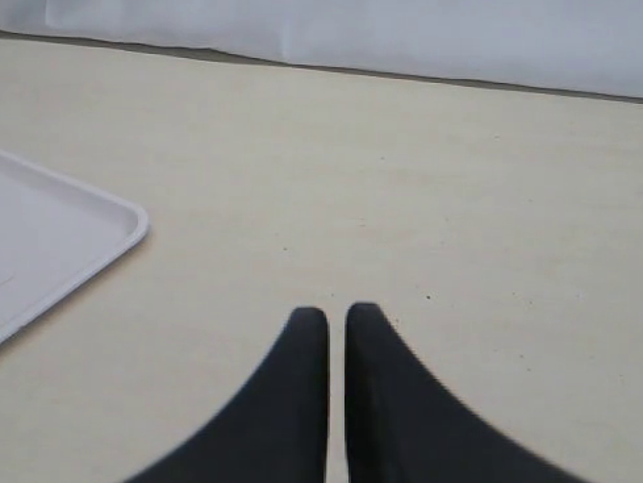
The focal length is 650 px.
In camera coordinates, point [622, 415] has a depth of 34.1cm.
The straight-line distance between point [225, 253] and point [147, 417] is 13.4cm.
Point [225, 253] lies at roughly 43.5cm from the camera.
